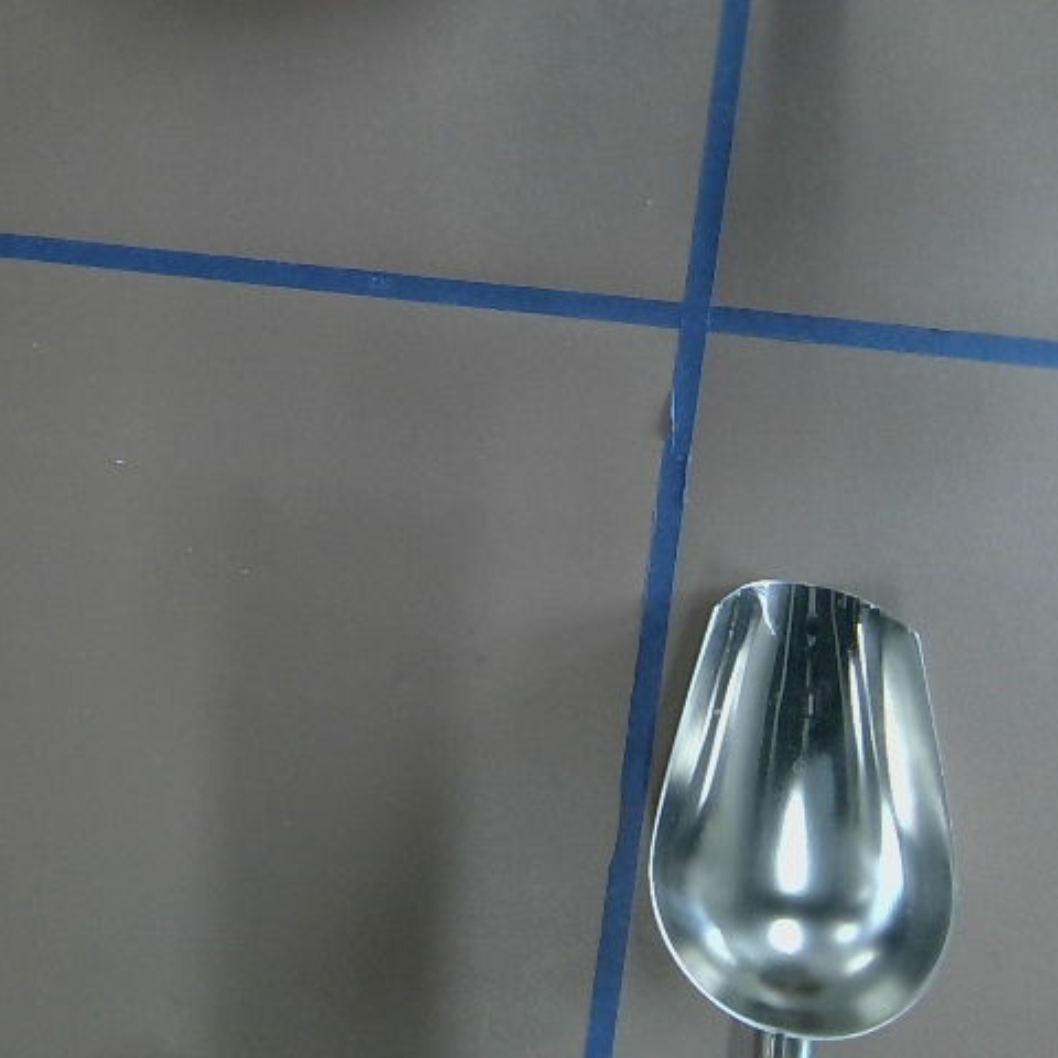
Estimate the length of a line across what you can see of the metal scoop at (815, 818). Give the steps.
True span ≈ 10.0 cm
Opposite edges: (653, 818), (951, 818)
Span in the image = 951 − 653 = 298 px
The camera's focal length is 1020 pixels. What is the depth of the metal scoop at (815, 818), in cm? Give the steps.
Depth = focal length × true span / span in the image = 1020 × 10.0 / 298 = 34.2 cm
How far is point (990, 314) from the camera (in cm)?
37.0
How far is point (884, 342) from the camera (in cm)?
37.3
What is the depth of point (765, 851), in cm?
35.3
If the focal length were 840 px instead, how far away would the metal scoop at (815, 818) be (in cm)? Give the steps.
Depth = focal length × true span / span in the image = 840 × 10.0 / 298 = 28.2 cm
